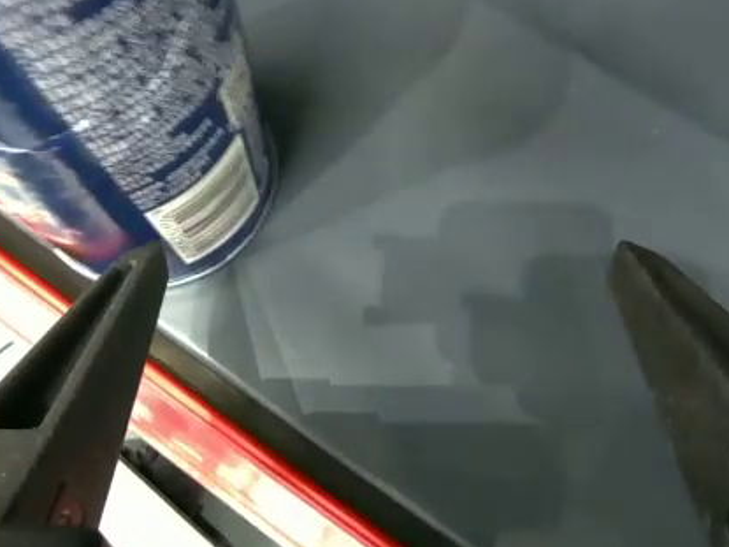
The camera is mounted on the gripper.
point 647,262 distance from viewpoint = 11 centimetres
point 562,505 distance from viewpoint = 14 centimetres
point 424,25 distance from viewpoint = 18 centimetres
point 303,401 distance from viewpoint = 15 centimetres
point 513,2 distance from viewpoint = 18 centimetres
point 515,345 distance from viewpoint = 15 centimetres
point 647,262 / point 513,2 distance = 11 centimetres
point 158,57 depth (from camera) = 9 centimetres
